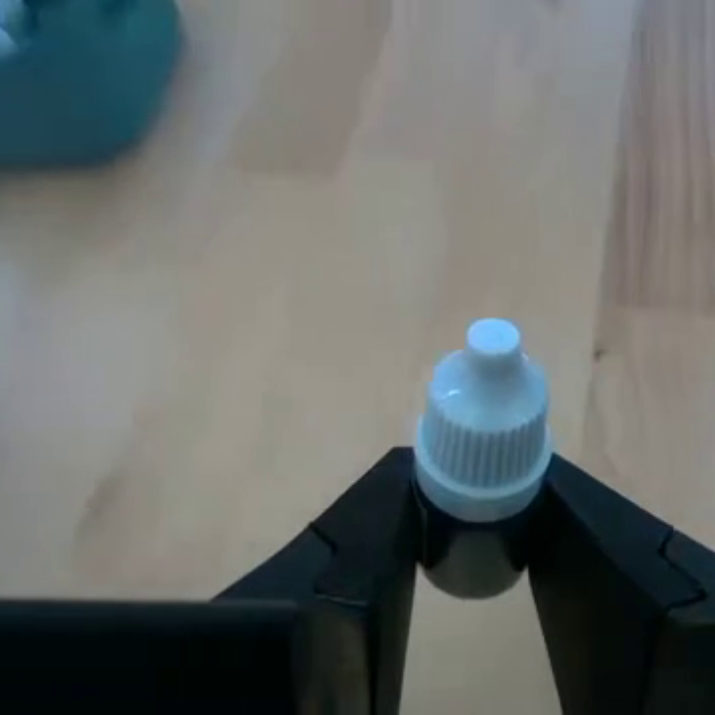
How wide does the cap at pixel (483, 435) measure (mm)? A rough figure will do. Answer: 15 mm
